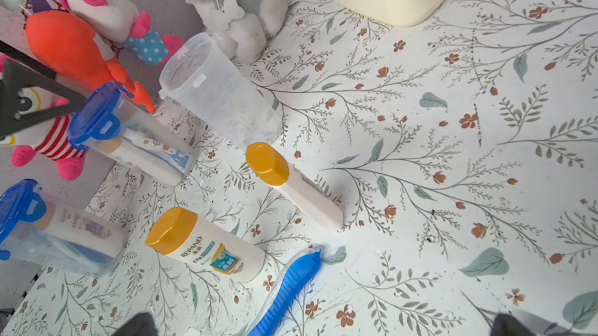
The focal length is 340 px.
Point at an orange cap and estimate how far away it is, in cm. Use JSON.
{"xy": [272, 167], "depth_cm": 25.7}
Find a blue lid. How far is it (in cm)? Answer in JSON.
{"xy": [8, 212], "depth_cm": 40.0}
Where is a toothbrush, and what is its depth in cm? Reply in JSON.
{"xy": [299, 271], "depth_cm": 32.1}
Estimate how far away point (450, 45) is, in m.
0.39
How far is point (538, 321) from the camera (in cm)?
23.0
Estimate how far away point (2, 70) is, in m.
0.32
